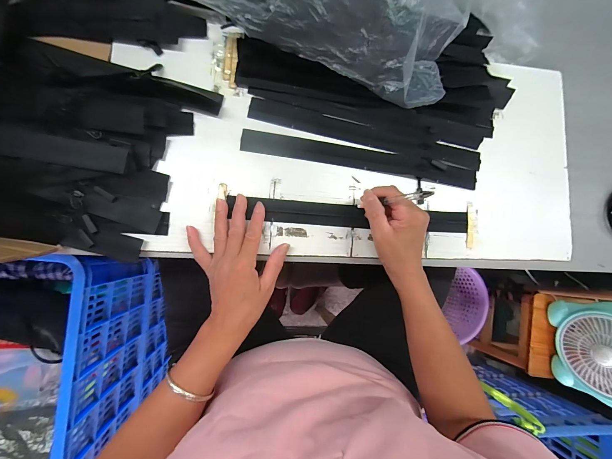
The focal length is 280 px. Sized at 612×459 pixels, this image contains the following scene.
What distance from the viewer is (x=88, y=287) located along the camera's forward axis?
19.57 inches

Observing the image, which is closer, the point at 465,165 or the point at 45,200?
the point at 45,200

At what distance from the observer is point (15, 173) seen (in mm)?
317

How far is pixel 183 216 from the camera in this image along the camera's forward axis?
1.221 ft

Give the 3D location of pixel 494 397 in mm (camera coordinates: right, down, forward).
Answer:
(532, 474, 798)

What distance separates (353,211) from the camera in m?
0.40

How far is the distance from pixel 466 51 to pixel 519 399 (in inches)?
39.34

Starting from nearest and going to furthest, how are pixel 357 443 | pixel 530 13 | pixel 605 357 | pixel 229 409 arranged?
pixel 357 443
pixel 229 409
pixel 530 13
pixel 605 357

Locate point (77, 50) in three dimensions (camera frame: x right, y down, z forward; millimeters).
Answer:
(-291, -228, 359)

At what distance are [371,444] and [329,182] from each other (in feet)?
0.97

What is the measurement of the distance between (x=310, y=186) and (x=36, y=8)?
16.00 inches

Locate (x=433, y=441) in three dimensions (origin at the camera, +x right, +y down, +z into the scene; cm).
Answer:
(10.0, 16.6, 22.3)

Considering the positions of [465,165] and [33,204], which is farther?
[465,165]

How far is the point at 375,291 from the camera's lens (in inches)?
22.20

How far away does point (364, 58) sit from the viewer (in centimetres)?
36.0

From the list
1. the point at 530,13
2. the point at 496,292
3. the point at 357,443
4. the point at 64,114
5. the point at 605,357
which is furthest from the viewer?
the point at 496,292

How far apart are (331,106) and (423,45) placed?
0.468ft

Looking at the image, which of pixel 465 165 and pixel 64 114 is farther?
pixel 465 165

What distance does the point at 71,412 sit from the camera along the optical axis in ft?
1.55

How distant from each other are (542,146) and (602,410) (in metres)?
0.91

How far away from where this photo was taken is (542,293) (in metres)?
0.78

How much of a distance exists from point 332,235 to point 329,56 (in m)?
0.24

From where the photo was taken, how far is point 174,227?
369mm
